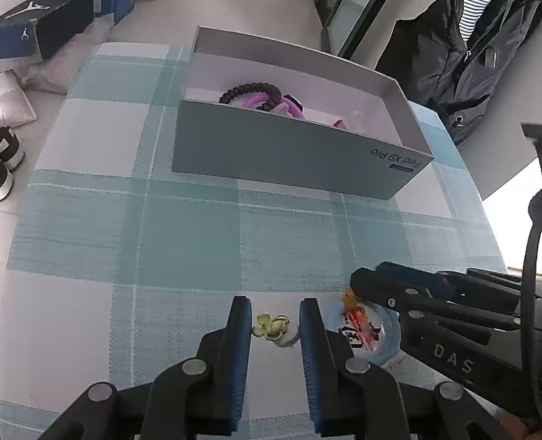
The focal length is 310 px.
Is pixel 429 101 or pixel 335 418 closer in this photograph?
pixel 335 418

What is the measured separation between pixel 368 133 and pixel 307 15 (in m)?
1.699

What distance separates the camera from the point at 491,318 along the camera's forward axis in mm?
108

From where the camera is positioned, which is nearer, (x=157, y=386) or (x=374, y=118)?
(x=157, y=386)

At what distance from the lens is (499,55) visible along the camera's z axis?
0.355 meters

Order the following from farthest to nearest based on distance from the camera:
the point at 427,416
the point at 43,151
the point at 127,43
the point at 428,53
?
the point at 428,53 > the point at 127,43 > the point at 43,151 > the point at 427,416

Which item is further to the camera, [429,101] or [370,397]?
[429,101]

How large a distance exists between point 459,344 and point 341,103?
0.779 ft

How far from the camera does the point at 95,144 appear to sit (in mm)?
189

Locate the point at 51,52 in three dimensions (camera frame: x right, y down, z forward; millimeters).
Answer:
(-606, -473, 602)

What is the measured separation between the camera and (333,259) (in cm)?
20.8

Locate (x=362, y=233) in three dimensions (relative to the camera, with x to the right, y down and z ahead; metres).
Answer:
(0.069, 0.010, 0.227)

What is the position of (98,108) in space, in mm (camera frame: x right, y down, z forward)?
(-135, -89, 205)

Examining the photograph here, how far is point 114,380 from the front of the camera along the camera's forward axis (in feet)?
0.417

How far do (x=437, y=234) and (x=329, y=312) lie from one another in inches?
5.74

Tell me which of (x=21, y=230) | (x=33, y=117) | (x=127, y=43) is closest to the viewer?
(x=21, y=230)

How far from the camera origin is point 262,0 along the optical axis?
149.0 centimetres

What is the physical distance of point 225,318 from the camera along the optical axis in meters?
0.165

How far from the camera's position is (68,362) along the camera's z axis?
12.2cm

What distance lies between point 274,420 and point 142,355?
79mm

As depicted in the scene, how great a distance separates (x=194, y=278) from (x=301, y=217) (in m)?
0.087

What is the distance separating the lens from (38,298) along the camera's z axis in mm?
131

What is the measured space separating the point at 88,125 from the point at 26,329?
149mm
